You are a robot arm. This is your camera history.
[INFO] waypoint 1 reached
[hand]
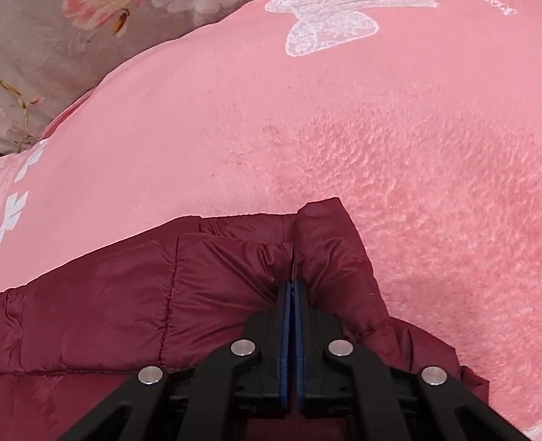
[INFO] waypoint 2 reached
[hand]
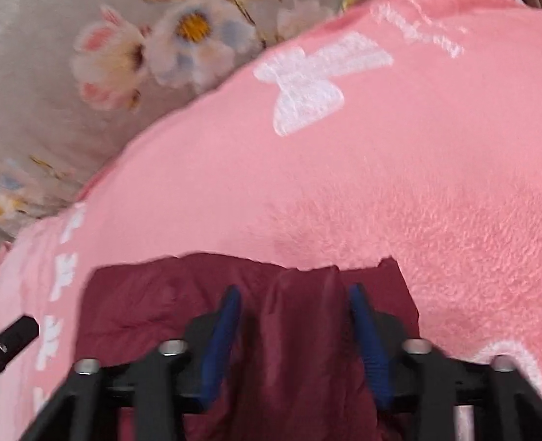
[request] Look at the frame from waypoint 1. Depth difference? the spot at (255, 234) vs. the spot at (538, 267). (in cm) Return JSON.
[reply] {"value_cm": 5.4}
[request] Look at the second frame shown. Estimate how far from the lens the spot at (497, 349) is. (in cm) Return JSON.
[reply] {"value_cm": 13.1}
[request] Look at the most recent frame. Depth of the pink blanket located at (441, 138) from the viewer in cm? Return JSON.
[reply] {"value_cm": 25.0}
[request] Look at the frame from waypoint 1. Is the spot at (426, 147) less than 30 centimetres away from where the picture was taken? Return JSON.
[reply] {"value": true}
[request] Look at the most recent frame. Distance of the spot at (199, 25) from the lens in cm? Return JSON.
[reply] {"value_cm": 46.6}
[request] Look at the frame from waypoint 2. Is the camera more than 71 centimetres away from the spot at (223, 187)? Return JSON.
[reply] {"value": false}
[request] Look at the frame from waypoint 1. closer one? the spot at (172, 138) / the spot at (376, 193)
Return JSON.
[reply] {"value": "spot at (376, 193)"}
